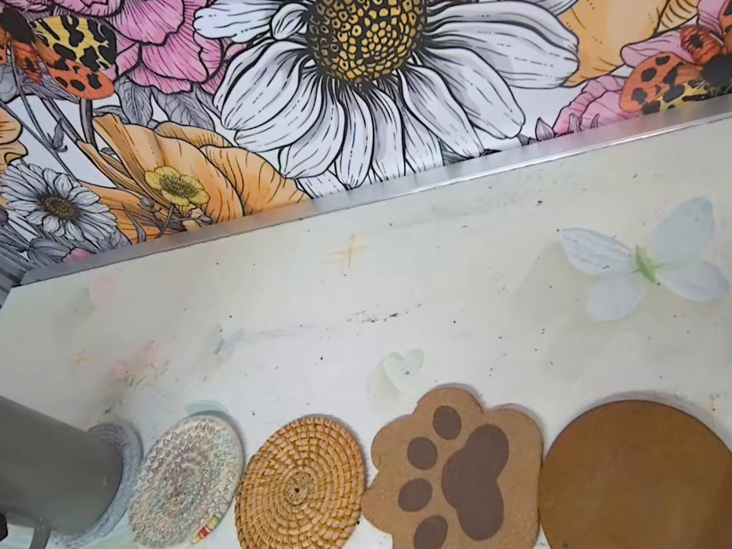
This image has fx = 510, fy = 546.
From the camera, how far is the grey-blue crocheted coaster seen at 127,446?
46.9 centimetres

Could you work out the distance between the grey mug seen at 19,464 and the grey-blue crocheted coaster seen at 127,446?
9.5 centimetres

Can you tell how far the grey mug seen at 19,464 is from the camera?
38.2 centimetres

